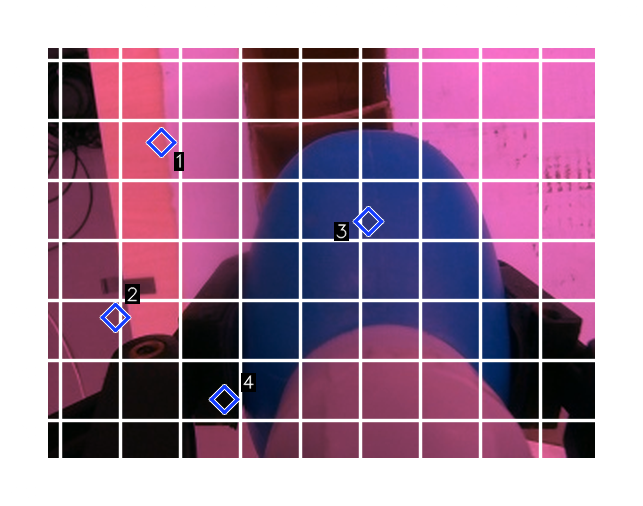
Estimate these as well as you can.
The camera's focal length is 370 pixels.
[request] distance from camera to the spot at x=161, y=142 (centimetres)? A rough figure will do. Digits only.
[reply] 45
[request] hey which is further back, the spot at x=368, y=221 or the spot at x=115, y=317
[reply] spot at x=115, y=317
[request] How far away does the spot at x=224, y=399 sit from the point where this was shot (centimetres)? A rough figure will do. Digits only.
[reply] 8
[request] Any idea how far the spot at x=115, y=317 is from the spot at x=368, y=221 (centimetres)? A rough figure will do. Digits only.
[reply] 132
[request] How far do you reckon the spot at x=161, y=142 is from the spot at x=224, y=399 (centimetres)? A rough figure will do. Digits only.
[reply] 44
